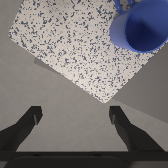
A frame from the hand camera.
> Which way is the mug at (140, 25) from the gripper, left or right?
Right
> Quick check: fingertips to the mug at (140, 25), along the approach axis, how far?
0.19m
